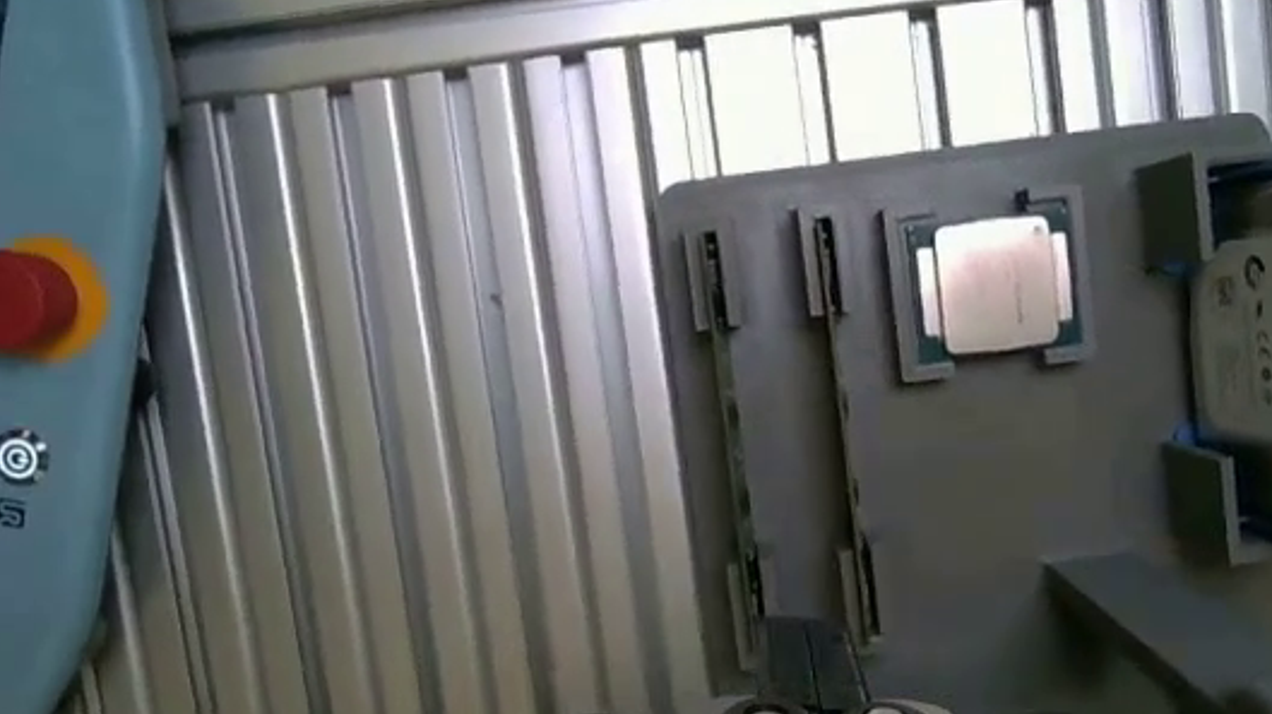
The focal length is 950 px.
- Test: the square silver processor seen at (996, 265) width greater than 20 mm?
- yes
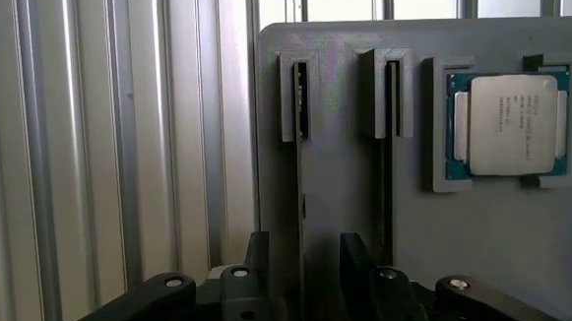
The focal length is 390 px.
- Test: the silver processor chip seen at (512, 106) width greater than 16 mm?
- yes
